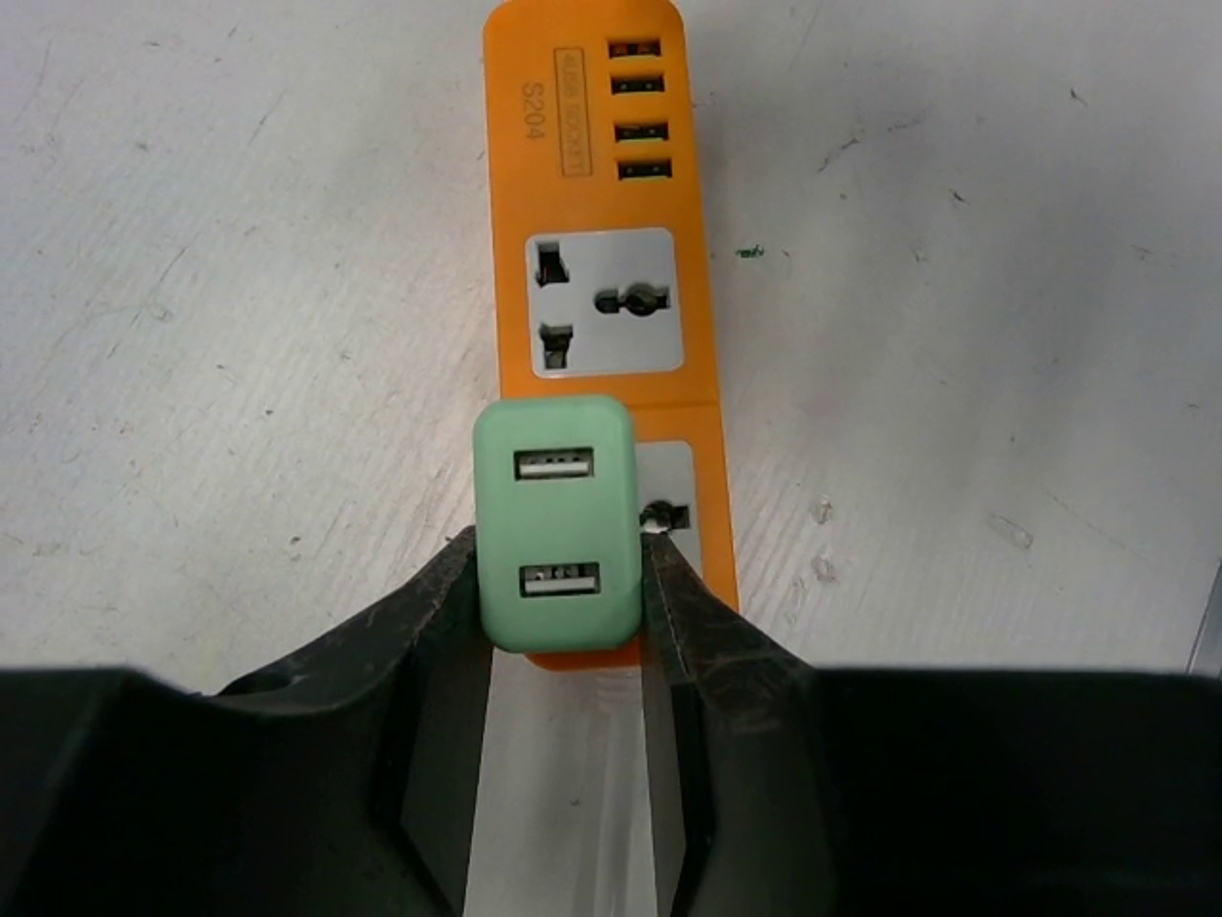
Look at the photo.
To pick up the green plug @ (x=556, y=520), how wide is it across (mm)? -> 25mm
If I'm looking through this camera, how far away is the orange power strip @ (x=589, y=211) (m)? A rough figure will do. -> 0.17m
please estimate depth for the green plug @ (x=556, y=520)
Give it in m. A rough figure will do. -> 0.12m
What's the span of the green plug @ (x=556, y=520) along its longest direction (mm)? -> 39mm
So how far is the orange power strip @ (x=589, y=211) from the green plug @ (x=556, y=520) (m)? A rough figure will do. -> 0.09m
